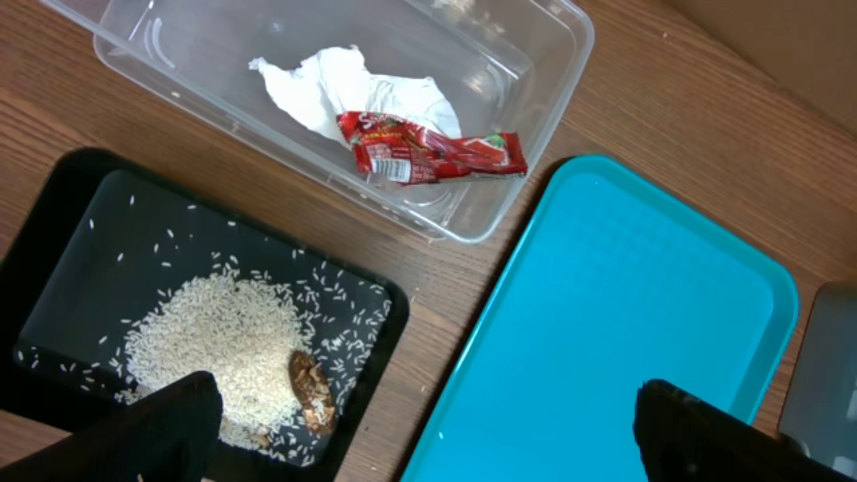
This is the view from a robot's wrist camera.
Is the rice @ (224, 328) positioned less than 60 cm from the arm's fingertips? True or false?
True
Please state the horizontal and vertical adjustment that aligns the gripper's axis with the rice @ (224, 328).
16.5 cm to the left, then 14.3 cm down
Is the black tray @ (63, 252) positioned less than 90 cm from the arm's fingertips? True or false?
True
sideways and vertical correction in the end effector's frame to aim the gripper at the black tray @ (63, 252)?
27.7 cm to the left, then 7.8 cm down
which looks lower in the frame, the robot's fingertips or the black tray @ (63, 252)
The robot's fingertips
